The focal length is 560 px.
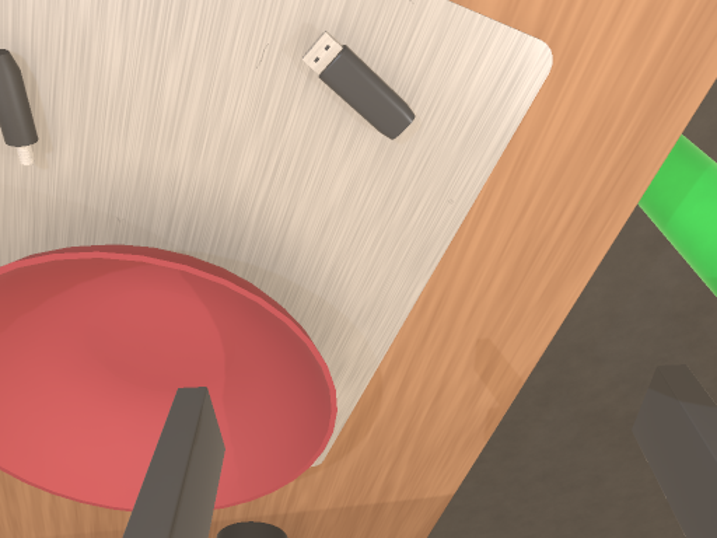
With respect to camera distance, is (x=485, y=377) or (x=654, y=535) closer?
(x=485, y=377)

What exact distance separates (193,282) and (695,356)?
1352mm

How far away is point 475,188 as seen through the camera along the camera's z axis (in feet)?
0.87

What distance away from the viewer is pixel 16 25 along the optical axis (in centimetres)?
21.4

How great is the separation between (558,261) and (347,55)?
0.516ft

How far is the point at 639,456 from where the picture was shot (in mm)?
1544

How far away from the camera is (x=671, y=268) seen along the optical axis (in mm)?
1136

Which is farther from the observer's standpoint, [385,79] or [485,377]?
[485,377]

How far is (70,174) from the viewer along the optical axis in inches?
9.94

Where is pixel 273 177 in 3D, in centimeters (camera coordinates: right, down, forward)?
(-3.9, -4.2, 25.8)

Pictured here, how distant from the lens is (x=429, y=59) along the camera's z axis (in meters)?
0.23

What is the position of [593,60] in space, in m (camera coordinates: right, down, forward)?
(0.098, -0.087, 0.233)

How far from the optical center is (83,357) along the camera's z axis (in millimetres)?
317

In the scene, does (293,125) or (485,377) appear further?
(485,377)

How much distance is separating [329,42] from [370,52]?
0.02m

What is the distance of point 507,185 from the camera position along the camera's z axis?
26.8cm

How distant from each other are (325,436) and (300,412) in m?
0.03
